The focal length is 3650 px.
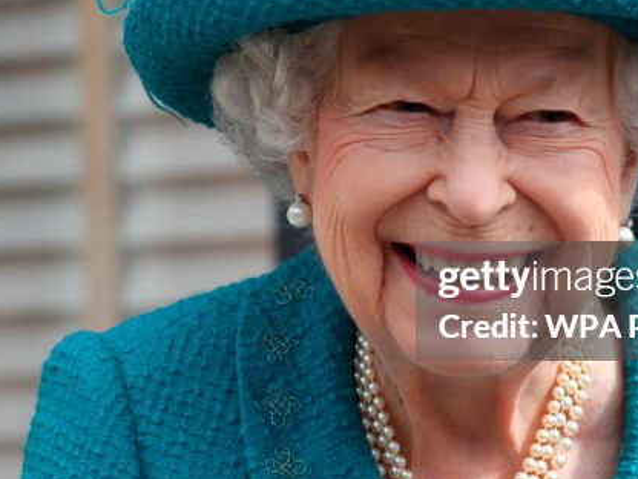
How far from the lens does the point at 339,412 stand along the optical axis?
3.66 meters

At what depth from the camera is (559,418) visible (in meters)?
3.55

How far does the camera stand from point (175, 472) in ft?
12.0

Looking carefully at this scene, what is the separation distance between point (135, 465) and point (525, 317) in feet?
2.03

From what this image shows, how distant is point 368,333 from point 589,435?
1.05ft

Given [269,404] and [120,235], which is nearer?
[269,404]

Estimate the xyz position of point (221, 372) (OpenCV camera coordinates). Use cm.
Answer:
(-10, 14, 379)

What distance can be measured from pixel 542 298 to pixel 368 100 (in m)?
0.24

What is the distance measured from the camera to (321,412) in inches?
144

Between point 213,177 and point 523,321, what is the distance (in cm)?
259

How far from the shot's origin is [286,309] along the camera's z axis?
386 centimetres

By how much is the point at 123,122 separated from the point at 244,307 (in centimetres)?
204

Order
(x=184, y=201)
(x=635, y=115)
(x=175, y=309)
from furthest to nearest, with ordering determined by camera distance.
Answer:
(x=184, y=201) → (x=175, y=309) → (x=635, y=115)

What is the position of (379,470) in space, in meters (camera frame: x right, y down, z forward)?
(0.06, 0.23, 3.62)

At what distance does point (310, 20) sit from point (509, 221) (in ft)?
1.01

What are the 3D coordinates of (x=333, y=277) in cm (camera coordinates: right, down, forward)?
(1, 3, 337)

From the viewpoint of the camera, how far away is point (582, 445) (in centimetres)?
360

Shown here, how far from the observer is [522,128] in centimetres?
322

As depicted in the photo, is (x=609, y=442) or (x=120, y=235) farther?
(x=120, y=235)

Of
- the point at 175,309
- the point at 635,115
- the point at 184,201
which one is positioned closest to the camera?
the point at 635,115

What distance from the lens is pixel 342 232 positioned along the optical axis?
331cm

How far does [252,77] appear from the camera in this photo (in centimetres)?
347

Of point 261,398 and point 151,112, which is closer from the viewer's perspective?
point 261,398
